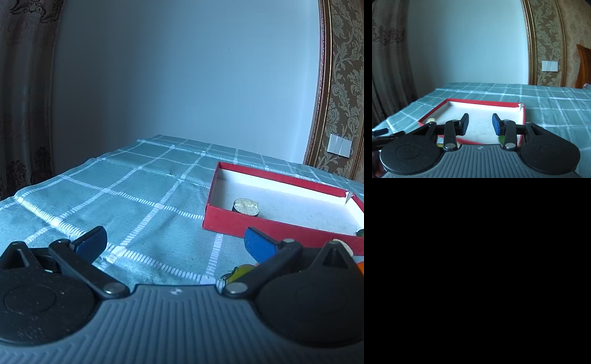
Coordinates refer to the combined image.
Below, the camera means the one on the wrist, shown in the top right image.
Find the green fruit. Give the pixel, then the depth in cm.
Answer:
[501, 139], 23.8 cm

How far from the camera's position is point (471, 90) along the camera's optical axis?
59.8 centimetres

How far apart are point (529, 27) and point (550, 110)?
66.8 centimetres

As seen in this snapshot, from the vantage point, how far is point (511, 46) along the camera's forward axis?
78.9 cm

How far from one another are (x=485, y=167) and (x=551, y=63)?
95.6 cm

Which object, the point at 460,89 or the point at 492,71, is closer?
the point at 460,89

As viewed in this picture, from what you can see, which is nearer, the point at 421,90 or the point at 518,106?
the point at 518,106

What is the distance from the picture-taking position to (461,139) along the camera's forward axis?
0.721 ft

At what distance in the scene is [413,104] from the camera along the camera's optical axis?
1.622 ft

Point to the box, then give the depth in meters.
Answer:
(481, 102), 0.398 meters

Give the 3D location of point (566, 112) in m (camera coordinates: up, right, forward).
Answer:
(-0.083, 0.335, 0.290)

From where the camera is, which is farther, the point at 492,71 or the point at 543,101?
the point at 492,71

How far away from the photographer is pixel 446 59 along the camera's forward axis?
0.909 metres

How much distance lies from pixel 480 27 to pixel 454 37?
0.846 ft

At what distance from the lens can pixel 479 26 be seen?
2.512 ft

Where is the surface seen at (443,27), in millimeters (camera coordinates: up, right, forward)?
(614, -358, 802)

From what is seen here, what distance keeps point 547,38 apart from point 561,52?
19.1cm

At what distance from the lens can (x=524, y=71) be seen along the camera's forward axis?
0.848 metres

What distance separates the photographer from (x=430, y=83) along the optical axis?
3.333 feet
